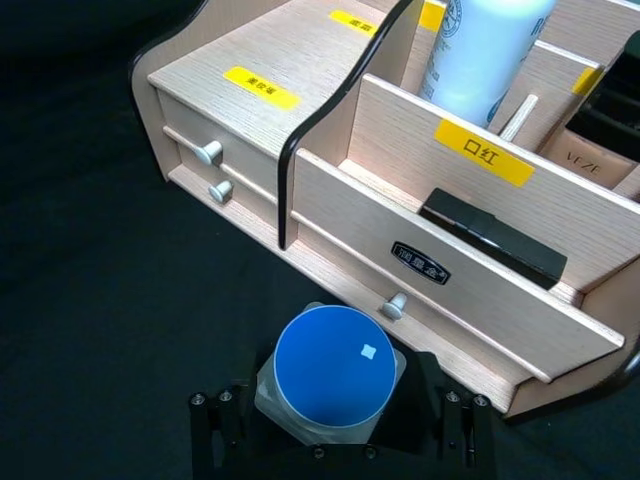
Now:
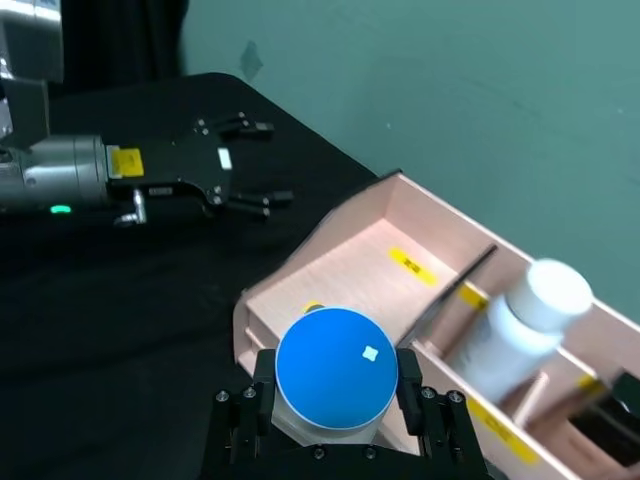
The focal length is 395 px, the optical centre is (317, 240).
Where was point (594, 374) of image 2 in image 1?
[594, 64]
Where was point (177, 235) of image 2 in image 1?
[76, 65]
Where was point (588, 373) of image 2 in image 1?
[587, 66]
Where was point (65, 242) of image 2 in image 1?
out of view
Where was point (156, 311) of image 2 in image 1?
[60, 143]
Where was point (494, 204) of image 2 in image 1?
out of view
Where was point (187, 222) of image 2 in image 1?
[87, 51]
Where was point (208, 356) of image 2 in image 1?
[132, 178]
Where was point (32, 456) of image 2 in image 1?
out of view
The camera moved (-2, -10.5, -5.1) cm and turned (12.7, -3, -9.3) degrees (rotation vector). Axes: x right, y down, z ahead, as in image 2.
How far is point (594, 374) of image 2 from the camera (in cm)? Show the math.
In image 1: (594, 64)
Lens distortion: small
With the camera's turn undone = (594, 64) rotated by (-12.7, 3, 9.3) degrees = (626, 202)
Shift in y = 202 - 374 = -172 px
Pixels from centre = 202 - 240 = -38 px
Depth = (focal length * move down - pixels from centre * move ahead) / shift = (395 * (-10.5) - (-38) * (-5.1)) / (-172) = (-4147.5 - 193.8) / (-172) = -4341.3 / (-172) = 25.2 cm
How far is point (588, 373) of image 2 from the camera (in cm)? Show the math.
In image 1: (587, 66)
Lens distortion: small
With the camera's turn undone = (587, 66) rotated by (-12.7, 3, 9.3) degrees = (619, 203)
Shift in y = 203 - 373 = -170 px
Pixels from centre = 203 - 240 = -37 px
Depth = (focal length * move down - pixels from centre * move ahead) / shift = (395 * (-10.5) - (-37) * (-5.1)) / (-170) = (-4147.5 - 188.7) / (-170) = -4336.2 / (-170) = 25.5 cm
